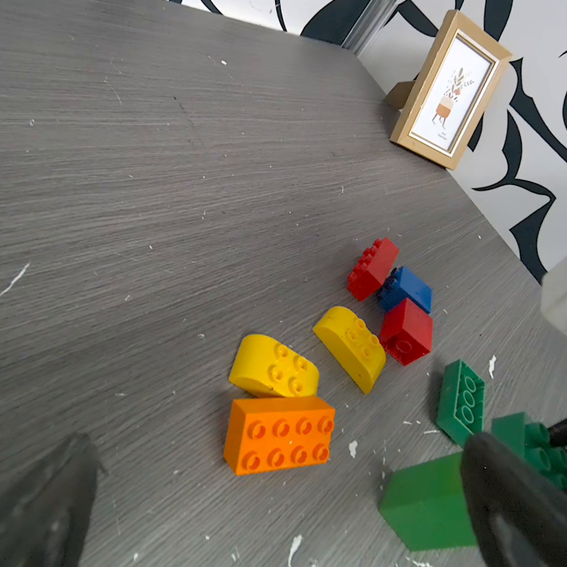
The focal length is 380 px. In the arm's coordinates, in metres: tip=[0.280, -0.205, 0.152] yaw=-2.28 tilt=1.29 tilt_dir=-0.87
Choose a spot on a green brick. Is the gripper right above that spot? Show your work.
Green brick: at (459, 421)
Where the gripper would land: (131, 545)
Gap right in the picture ≈ 0.235 m
Gap up in the picture ≈ 0.088 m
Picture right, in the arm's axes = (cos(yaw), sin(yaw)) = (cos(-2.28), sin(-2.28)) = (-0.651, -0.759)
Picture up, in the arm's axes = (-sin(yaw), cos(yaw)) = (0.759, -0.651)
Move = gap right × picture right + gap up × picture up = 0.235 × (-0.651, -0.759) + 0.088 × (0.759, -0.651) = (-0.086, -0.236) m
Goal = tip + move = (0.280, -0.205) + (-0.086, -0.236) = (0.194, -0.441) m
Distance to move = √((-0.086)² + (-0.236)²) = 0.251 m
Lined up (within 0.02 m)? 0.251 ≥ 0.02, so no
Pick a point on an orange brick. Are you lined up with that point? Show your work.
Orange brick: at (280, 431)
Where the gripper would land: (131, 545)
Gap right in the picture ≈ 0.064 m
Gap up in the picture ≈ 0.050 m
Picture right, in the arm's axes = (cos(yaw), sin(yaw)) = (cos(-2.28), sin(-2.28)) = (-0.651, -0.759)
Picture up, in the arm's axes = (-sin(yaw), cos(yaw)) = (0.759, -0.651)
Move = gap right × picture right + gap up × picture up = 0.064 × (-0.651, -0.759) + 0.050 × (0.759, -0.651) = (-0.004, -0.081) m
Goal = tip + move = (0.280, -0.205) + (-0.004, -0.081) = (0.276, -0.286) m
Distance to move = √((-0.004)² + (-0.081)²) = 0.081 m
Lined up (within 0.02 m)? 0.081 ≥ 0.02, so no
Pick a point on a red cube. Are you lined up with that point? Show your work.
Red cube: at (409, 326)
Where the gripper would land: (131, 545)
Gap right in the picture ≈ 0.191 m
Gap up in the picture ≈ 0.152 m
Picture right, in the arm's axes = (cos(yaw), sin(yaw)) = (cos(-2.28), sin(-2.28)) = (-0.651, -0.759)
Picture up, in the arm's axes = (-sin(yaw), cos(yaw)) = (0.759, -0.651)
Move = gap right × picture right + gap up × picture up = 0.191 × (-0.651, -0.759) + 0.152 × (0.759, -0.651) = (-0.009, -0.244) m
Goal = tip + move = (0.280, -0.205) + (-0.009, -0.244) = (0.271, -0.449) m
Distance to move = √((-0.009)² + (-0.244)²) = 0.244 m
Lined up (within 0.02 m)? 0.244 ≥ 0.02, so no
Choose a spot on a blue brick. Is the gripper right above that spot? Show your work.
Blue brick: at (401, 288)
Where the gripper would land: (131, 545)
Gap right in the picture ≈ 0.192 m
Gap up in the picture ≈ 0.190 m
Picture right, in the arm's axes = (cos(yaw), sin(yaw)) = (cos(-2.28), sin(-2.28)) = (-0.651, -0.759)
Picture up, in the arm's axes = (-sin(yaw), cos(yaw)) = (0.759, -0.651)
Move = gap right × picture right + gap up × picture up = 0.192 × (-0.651, -0.759) + 0.190 × (0.759, -0.651) = (0.019, -0.269) m
Goal = tip + move = (0.280, -0.205) + (0.019, -0.269) = (0.299, -0.474) m
Distance to move = √(0.019² + (-0.269)²) = 0.270 m
Lined up (within 0.02 m)? 0.270 ≥ 0.02, so no
